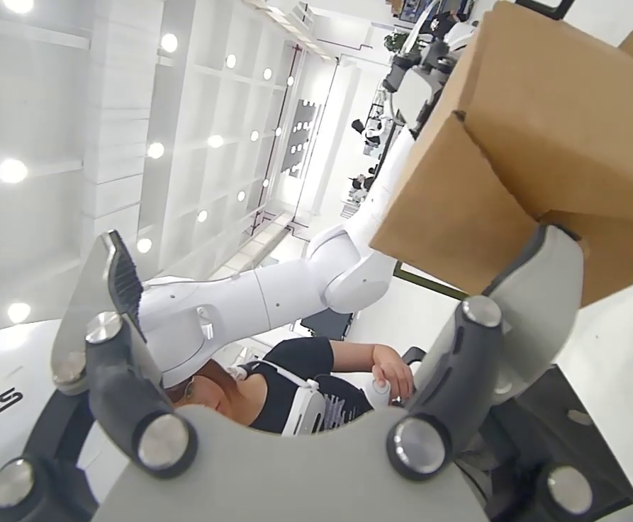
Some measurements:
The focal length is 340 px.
Prompt: I'd like the distance from the camera to the surface at (265, 387). [cm]
Response: 79.2 centimeters

Prompt: Between the surface at (310, 92) and the surface at (11, 381), which is at greater depth?
Response: the surface at (310, 92)

Prompt: Depth of the surface at (139, 90) from the viewer (cm)?
Response: 378.9 centimeters

Prompt: i need the depth for the surface at (154, 467)
[cm]
Response: 5.7 centimeters

Prompt: Give me the depth of the surface at (17, 50). [cm]
Response: 277.8 centimeters

Prompt: What is the depth value of the surface at (449, 484) (cm)?
Response: 6.1 centimeters

